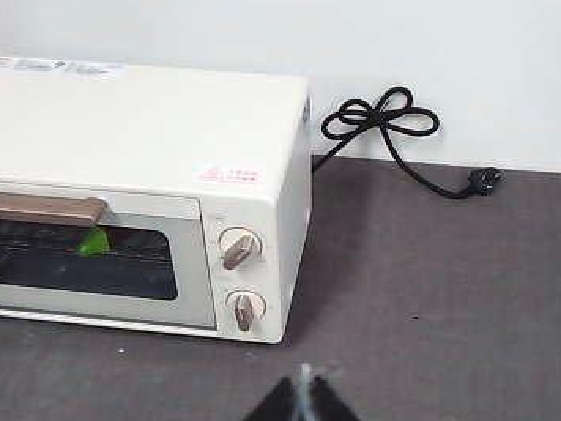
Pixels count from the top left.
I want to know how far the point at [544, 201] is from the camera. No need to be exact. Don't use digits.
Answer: Ninety centimetres
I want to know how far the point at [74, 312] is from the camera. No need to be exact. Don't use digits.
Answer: Seventy centimetres
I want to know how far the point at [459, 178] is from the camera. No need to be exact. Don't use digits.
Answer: Ninety-three centimetres
